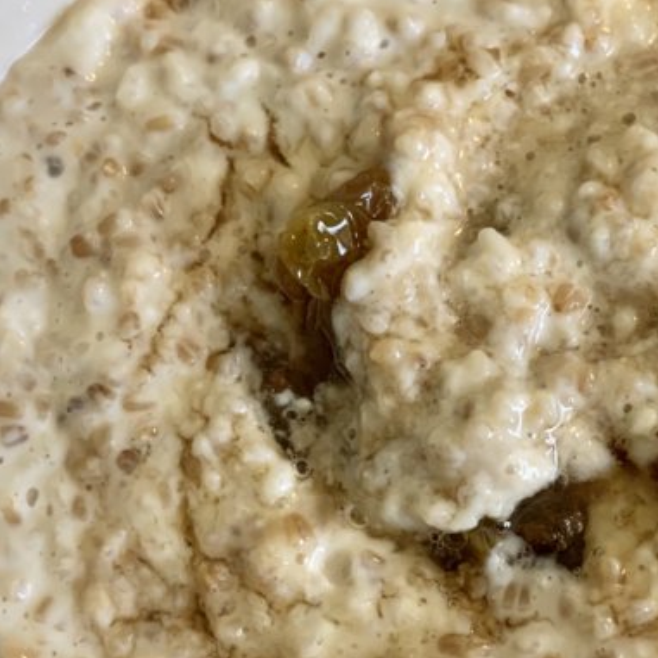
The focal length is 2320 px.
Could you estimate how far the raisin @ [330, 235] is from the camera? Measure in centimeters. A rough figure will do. 26
